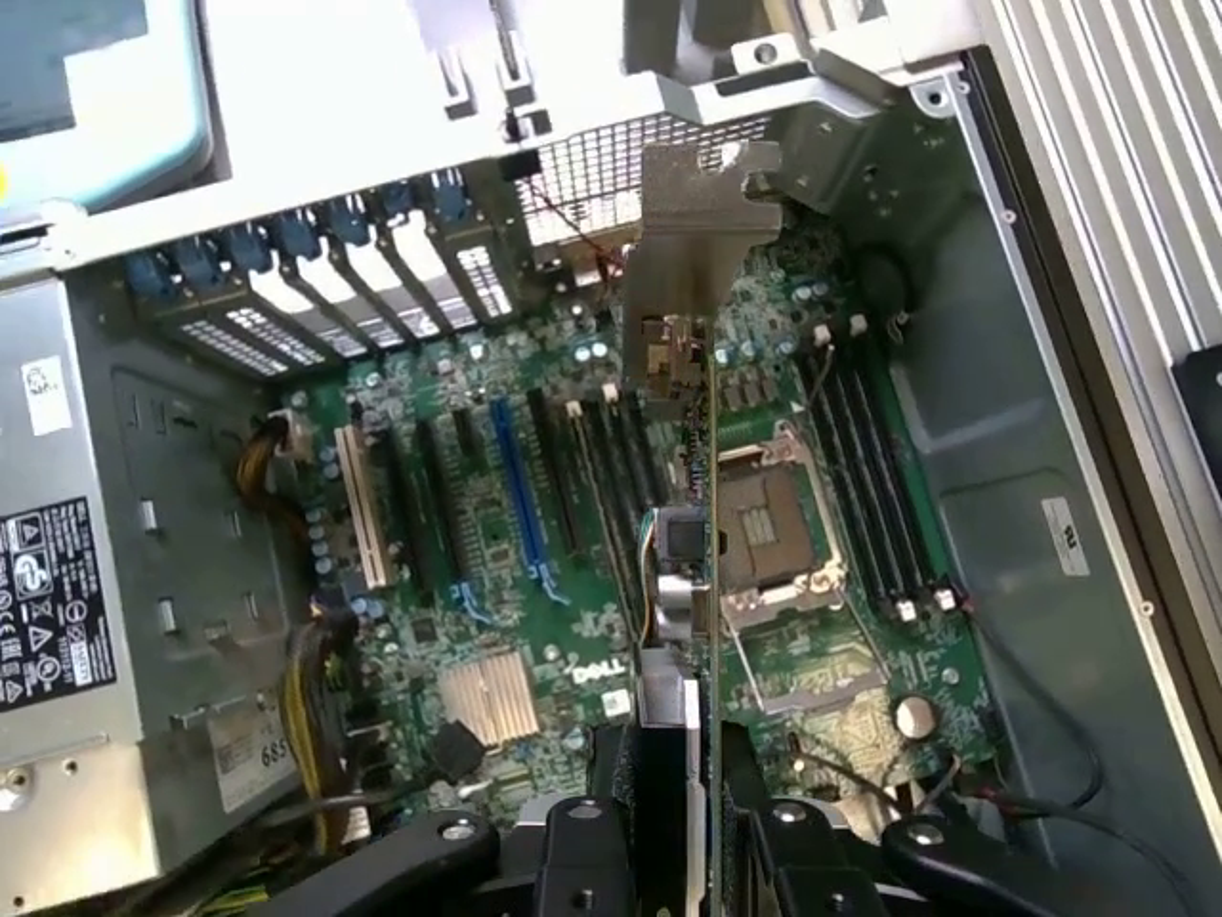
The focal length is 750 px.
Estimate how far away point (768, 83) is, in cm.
28.3
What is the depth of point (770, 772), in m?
0.377
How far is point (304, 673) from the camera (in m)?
0.311
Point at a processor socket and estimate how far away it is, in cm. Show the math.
Location: (774, 564)
Edge pixels: (748, 445), (789, 608)
Span in pixels = sqrt((789 - 748)**2 + (608 - 445)**2) = 168 px
Physical span ~ 8.7 cm
Distance from the camera = focal length * physical span / span in pixels = 750 * 8.7 / 168 = 38.8 cm
